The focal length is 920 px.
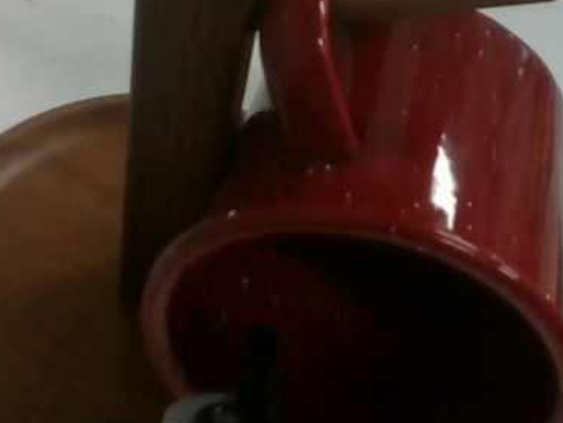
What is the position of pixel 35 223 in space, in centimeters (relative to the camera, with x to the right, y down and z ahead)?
(-7.9, 0.4, 30.3)

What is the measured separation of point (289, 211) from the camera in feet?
0.60

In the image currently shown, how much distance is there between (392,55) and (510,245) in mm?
51

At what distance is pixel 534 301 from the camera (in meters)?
0.18

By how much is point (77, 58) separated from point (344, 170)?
206 millimetres

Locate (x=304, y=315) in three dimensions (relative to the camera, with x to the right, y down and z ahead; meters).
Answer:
(0.007, 0.029, 0.262)

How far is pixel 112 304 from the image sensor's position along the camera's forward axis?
11.49 inches

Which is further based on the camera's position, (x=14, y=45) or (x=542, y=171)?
(x=14, y=45)

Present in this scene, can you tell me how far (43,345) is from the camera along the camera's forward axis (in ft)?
0.92

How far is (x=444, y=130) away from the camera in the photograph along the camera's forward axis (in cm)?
19.8

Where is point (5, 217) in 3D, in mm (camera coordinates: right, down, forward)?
(-88, 2, 301)

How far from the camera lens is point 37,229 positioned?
11.87 inches

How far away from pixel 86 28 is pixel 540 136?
0.22 m

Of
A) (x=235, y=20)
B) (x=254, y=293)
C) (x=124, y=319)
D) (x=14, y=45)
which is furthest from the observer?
(x=14, y=45)

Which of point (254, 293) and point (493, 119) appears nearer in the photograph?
point (493, 119)

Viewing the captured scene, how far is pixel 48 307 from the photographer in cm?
28.8

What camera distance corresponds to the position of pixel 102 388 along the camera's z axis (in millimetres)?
277

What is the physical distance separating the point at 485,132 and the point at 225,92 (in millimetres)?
58

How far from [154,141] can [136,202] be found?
1.05 inches

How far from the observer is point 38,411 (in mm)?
271

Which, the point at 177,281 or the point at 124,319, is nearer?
the point at 177,281

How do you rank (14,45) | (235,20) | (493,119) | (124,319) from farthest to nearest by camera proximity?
(14,45), (124,319), (493,119), (235,20)

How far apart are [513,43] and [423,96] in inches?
1.61
